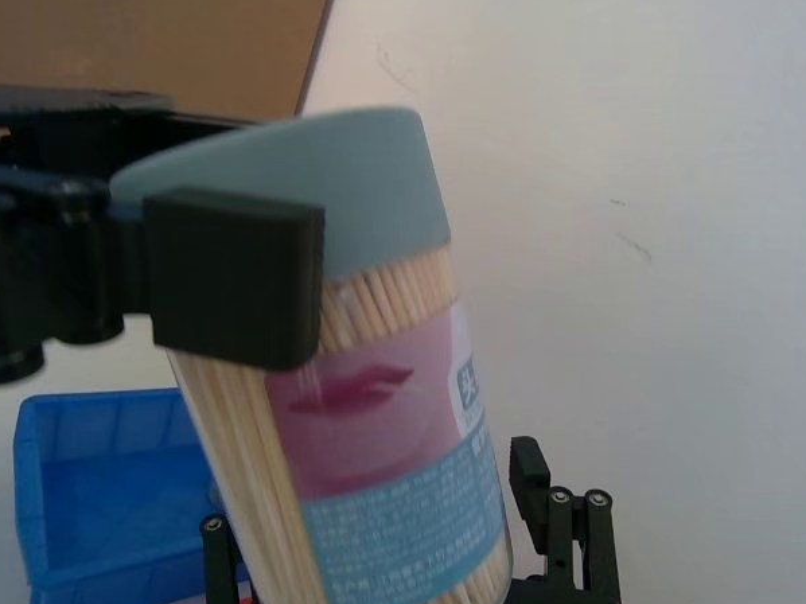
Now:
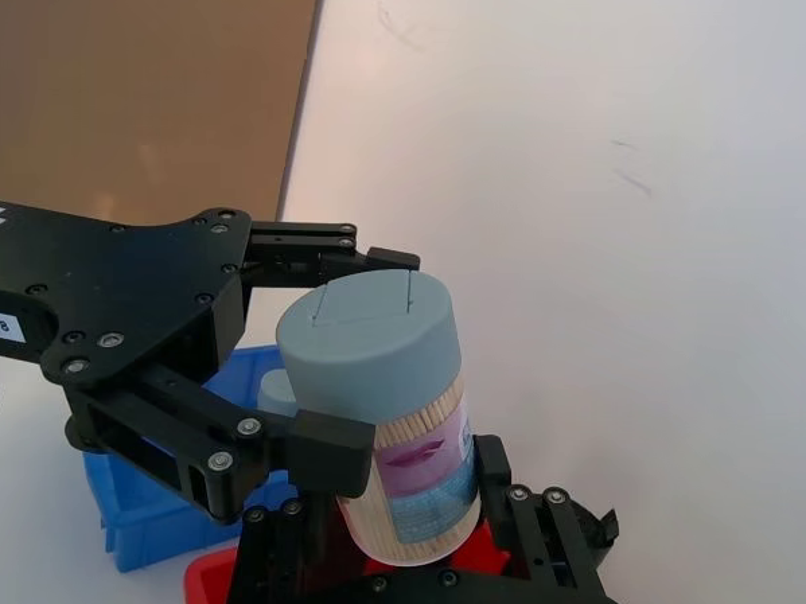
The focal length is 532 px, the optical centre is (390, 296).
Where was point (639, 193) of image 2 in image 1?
[636, 255]
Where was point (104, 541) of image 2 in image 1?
[27, 602]
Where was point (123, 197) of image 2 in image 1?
hidden
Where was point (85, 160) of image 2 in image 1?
hidden
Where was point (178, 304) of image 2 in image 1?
moved
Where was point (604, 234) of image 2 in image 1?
[597, 295]
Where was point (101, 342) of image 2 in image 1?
moved
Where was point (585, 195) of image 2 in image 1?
[579, 253]
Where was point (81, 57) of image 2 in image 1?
[68, 70]
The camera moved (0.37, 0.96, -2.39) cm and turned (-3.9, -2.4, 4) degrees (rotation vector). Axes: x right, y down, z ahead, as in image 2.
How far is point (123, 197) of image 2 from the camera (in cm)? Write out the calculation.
In image 1: hidden, so can't triangulate
Estimated depth ≈ 74.2 cm
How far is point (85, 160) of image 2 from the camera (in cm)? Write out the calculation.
In image 1: hidden, so can't triangulate
Estimated depth ≈ 69.2 cm
